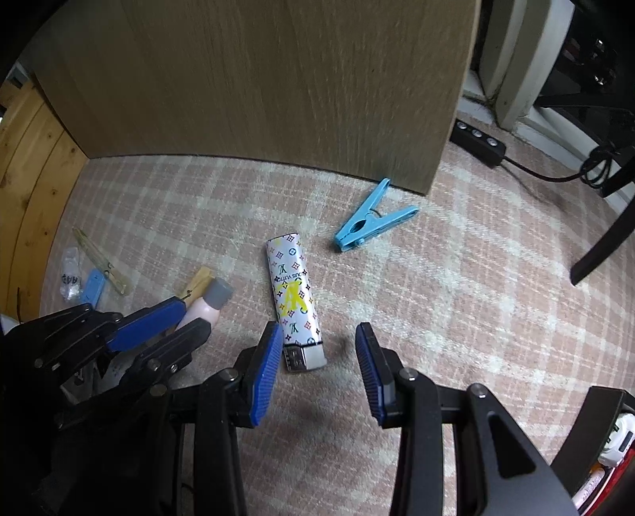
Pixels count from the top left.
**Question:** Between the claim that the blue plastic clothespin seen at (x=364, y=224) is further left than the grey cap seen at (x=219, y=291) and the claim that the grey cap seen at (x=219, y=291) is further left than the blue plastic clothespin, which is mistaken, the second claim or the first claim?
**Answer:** the first claim

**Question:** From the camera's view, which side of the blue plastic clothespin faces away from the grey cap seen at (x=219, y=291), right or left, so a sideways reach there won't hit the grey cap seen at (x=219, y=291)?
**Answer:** right

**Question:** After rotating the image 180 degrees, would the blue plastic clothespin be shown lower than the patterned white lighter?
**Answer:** yes

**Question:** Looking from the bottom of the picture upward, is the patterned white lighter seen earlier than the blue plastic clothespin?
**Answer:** yes

